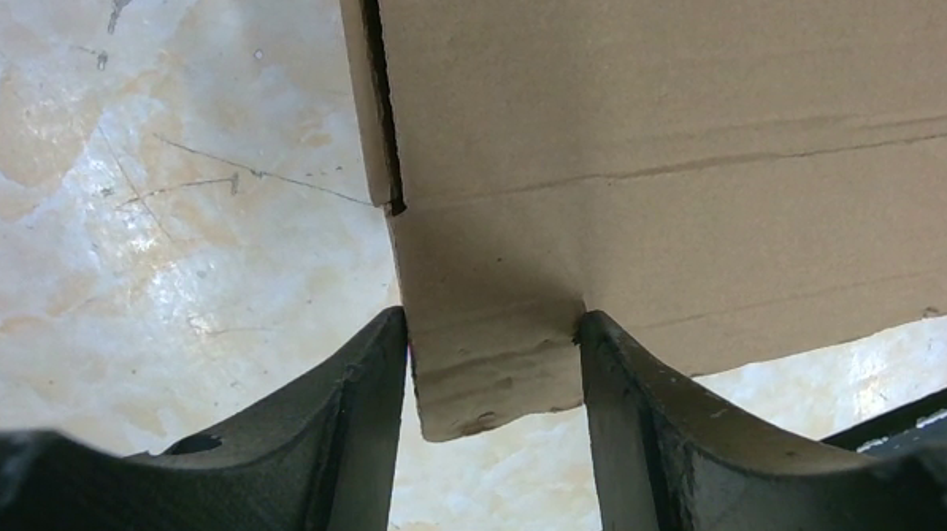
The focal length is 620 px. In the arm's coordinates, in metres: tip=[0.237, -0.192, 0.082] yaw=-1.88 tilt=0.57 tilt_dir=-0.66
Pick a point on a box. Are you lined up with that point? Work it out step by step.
Box: pixel (686, 103)
Where the gripper would land: (502, 327)
Gap right in the picture ≈ 0.042 m
Gap up in the picture ≈ 0.051 m
Picture right, in the arm's axes = (cos(yaw), sin(yaw)) = (cos(-1.88), sin(-1.88)) = (-0.304, -0.953)
Picture up, in the arm's axes = (-sin(yaw), cos(yaw)) = (0.953, -0.304)
Move = gap right × picture right + gap up × picture up = 0.042 × (-0.304, -0.953) + 0.051 × (0.953, -0.304) = (0.036, -0.056) m
Target = tip + move = (0.237, -0.192) + (0.036, -0.056) = (0.273, -0.248) m
Distance to move = √(0.036² + (-0.056)²) = 0.067 m
Lined up (within 0.02 m)? 0.067 ≥ 0.02, so no
